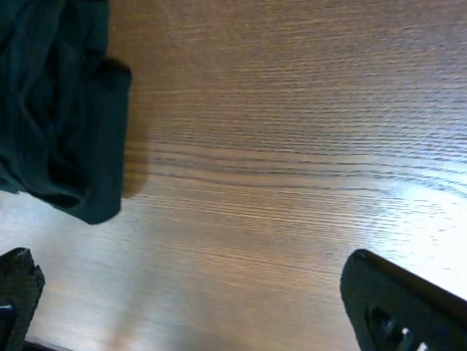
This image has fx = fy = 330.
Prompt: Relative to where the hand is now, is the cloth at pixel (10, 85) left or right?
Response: Left.

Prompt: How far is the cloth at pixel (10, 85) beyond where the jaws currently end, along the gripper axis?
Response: Roughly 5.3in ahead of the tips.

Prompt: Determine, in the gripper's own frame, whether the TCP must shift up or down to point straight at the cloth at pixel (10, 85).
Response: The gripper should go up.

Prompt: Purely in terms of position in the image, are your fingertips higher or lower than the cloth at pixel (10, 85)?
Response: The fingertips are lower in the image.

